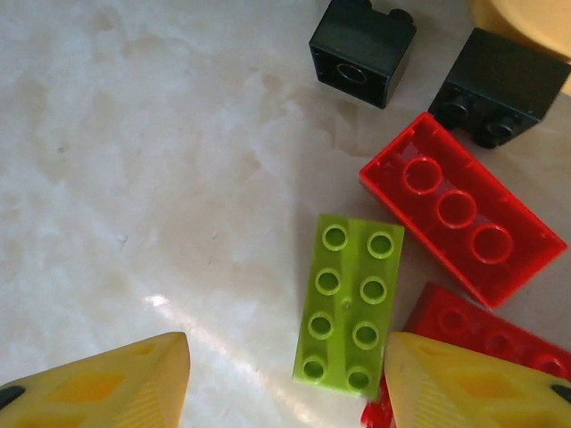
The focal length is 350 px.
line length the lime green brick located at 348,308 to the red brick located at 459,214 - 2.0 inches.
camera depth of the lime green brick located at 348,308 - 5.0 inches.
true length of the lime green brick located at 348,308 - 2.4 inches.
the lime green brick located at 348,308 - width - 1.2 inches.
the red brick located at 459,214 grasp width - 1.2 inches.
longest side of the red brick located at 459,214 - 2.5 inches.
